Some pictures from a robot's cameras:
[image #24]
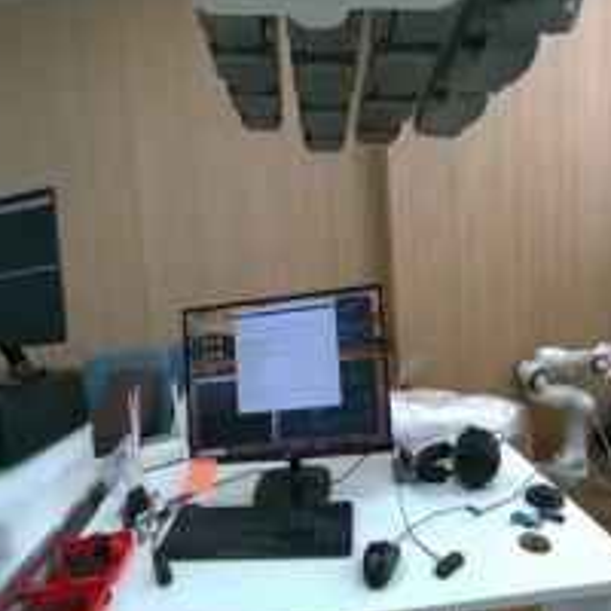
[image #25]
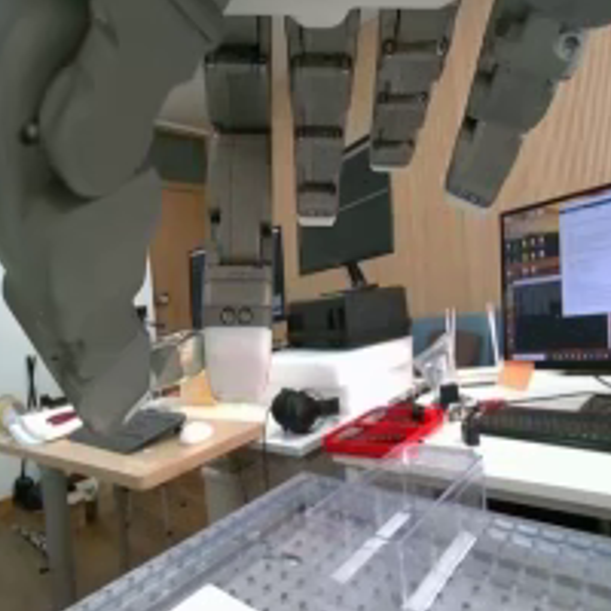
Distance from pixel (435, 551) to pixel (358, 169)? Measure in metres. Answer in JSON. {"answer_m": 1.24}
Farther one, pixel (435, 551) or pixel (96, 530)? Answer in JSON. {"answer": "pixel (96, 530)"}
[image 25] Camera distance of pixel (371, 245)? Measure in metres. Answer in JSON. {"answer_m": 1.43}
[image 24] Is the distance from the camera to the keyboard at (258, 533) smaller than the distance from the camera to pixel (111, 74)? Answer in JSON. {"answer": true}
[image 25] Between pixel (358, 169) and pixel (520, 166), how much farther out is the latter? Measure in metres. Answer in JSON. {"answer_m": 1.12}
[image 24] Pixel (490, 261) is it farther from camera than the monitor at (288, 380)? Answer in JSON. {"answer": true}
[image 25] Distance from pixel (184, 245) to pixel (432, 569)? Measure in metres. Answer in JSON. {"answer_m": 4.42}
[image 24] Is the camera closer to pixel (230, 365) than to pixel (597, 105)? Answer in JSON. {"answer": true}
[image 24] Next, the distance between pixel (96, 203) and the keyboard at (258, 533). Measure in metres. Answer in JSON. {"answer_m": 2.39}
